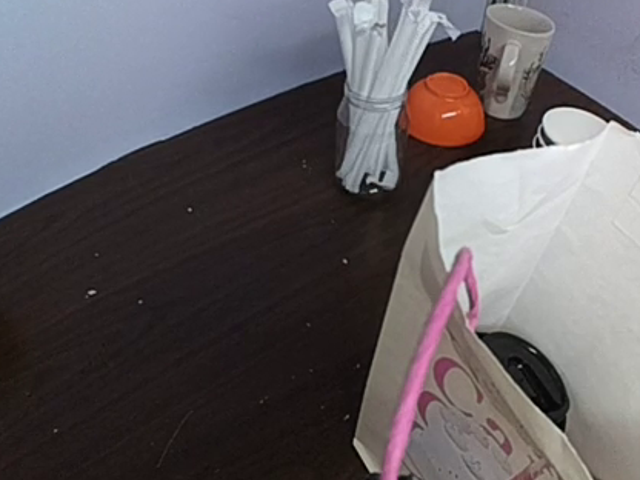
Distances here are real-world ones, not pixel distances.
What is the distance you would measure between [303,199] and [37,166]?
329mm

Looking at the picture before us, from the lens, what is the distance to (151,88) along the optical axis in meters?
0.59

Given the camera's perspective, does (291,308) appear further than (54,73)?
No

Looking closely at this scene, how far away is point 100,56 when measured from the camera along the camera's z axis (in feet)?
1.74

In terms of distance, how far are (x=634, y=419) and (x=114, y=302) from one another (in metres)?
0.44

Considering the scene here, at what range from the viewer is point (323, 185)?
0.57 meters

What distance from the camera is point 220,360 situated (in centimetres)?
43.0

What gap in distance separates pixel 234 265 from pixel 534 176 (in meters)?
0.34

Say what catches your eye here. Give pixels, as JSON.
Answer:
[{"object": "pink handle", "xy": [406, 405]}]

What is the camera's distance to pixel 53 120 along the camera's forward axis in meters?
0.54

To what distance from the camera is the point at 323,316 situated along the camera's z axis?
459 millimetres

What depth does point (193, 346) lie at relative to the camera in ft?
1.44

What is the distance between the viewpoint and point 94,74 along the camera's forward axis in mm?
538

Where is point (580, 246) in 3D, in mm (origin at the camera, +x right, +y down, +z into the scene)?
(138, 4, 251)

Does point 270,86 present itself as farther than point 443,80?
Yes

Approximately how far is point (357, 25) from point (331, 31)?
33.4 cm

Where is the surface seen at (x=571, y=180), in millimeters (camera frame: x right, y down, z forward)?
(123, -29, 232)

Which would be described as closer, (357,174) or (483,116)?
(357,174)
